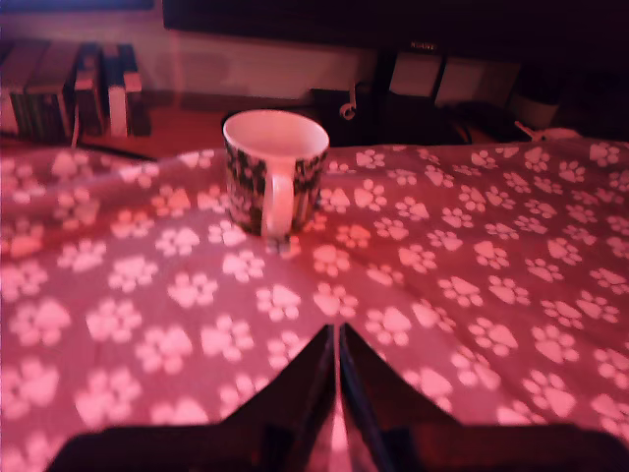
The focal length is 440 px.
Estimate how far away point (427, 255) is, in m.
0.377
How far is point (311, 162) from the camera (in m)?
0.329
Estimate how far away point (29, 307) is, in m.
0.278
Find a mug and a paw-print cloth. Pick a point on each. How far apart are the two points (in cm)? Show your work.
Mug: pixel (265, 172), depth: about 32.2 cm
Paw-print cloth: pixel (475, 261), depth: about 38.0 cm
Offset across the image: about 18.5 cm
Depth offset = 38.0 - 32.2 = 5.8 cm
Distance = sqrt(offset across the image^2 + depth offset^2) = sqrt(18.5^2 + 5.8^2) = 19.4 cm
